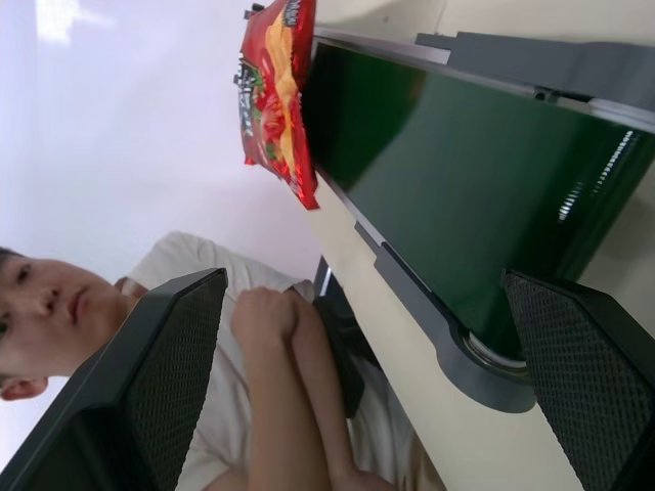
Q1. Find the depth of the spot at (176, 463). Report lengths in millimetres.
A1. 70mm

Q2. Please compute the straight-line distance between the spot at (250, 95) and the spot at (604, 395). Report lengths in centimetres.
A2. 31.1cm

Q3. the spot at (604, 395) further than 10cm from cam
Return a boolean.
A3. false

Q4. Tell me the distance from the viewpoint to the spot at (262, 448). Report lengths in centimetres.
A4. 47.8cm

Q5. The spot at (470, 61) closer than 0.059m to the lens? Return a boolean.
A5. false

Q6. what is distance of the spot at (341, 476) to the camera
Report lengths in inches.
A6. 18.7in

